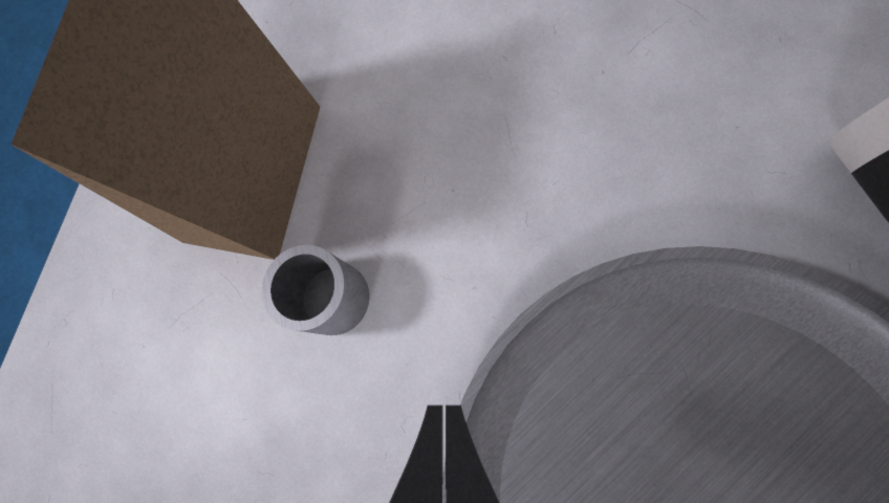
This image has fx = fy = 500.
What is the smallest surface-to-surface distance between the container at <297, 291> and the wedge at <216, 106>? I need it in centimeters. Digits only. 1.8
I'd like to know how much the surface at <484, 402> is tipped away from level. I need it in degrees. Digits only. 35
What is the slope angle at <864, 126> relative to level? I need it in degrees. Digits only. 78
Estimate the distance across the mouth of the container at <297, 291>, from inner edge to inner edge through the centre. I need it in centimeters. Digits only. 2.7
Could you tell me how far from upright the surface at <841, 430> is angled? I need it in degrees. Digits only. 90
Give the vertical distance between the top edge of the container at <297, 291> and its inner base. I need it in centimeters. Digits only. 3.1
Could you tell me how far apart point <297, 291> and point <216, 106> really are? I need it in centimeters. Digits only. 8.6
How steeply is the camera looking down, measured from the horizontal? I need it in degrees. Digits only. 74
